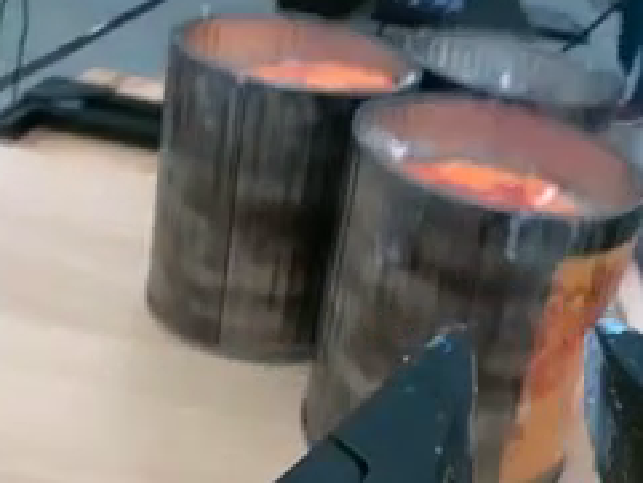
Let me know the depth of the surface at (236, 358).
~26.5 centimeters
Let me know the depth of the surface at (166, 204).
~26.1 centimeters
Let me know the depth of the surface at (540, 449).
~21.2 centimeters
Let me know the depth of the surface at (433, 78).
~26.5 centimeters
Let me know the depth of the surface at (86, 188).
~35.2 centimeters
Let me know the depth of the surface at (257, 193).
~24.0 centimeters
